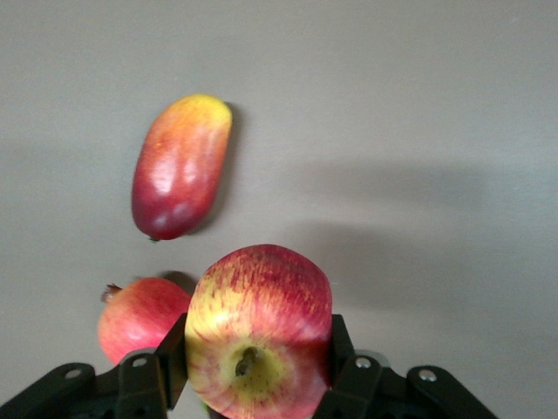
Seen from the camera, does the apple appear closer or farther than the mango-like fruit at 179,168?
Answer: Closer
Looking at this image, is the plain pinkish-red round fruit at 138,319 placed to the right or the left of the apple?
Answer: Left
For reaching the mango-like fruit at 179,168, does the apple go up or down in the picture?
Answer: Up
